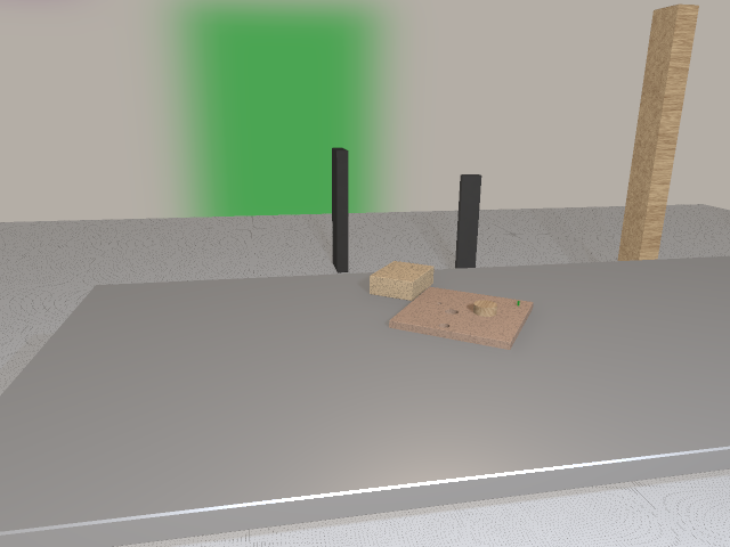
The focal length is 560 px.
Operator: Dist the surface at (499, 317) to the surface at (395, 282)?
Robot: approximately 214 millimeters
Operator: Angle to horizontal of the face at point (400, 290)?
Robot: approximately 90 degrees
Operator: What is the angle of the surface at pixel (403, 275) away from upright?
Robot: approximately 89 degrees
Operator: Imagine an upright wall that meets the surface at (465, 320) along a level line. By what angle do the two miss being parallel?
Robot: approximately 90 degrees
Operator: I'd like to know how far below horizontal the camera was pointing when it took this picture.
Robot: approximately 17 degrees
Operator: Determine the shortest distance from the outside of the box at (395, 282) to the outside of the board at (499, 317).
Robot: approximately 13 millimeters
